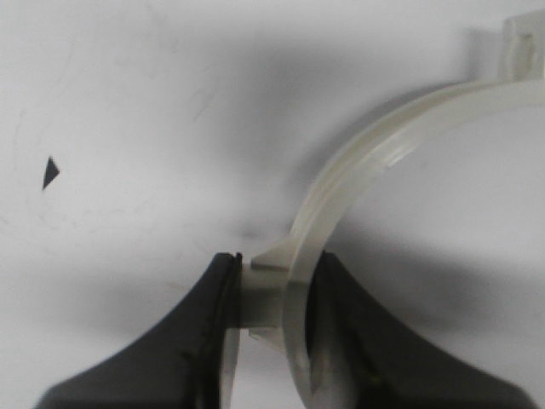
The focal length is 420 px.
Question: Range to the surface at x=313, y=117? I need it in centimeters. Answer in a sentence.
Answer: Along the camera's viewing axis, the surface at x=313, y=117 is 13.8 cm out.

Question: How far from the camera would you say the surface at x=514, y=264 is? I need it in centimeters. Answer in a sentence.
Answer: The z-distance from the camera to the surface at x=514, y=264 is 15.0 cm.

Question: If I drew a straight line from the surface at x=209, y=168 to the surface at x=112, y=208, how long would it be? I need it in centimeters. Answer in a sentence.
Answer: The Euclidean distance from the surface at x=209, y=168 to the surface at x=112, y=208 measures 3.6 cm.

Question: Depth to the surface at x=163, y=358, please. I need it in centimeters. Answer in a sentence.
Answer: The estimated depth of the surface at x=163, y=358 from the camera is 6.9 cm.

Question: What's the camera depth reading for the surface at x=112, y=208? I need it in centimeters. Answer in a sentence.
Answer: By my estimate, the surface at x=112, y=208 is 14.2 cm from the camera.

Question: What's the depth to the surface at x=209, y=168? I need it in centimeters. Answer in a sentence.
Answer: The z-distance from the camera to the surface at x=209, y=168 is 14.1 cm.

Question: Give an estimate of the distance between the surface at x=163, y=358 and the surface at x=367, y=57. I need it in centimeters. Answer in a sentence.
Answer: In the real scene, the surface at x=163, y=358 and the surface at x=367, y=57 are separated by 10.7 cm, point to point.

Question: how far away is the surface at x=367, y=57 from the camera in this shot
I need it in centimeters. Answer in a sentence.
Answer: The range from the camera to the surface at x=367, y=57 is 13.5 cm.

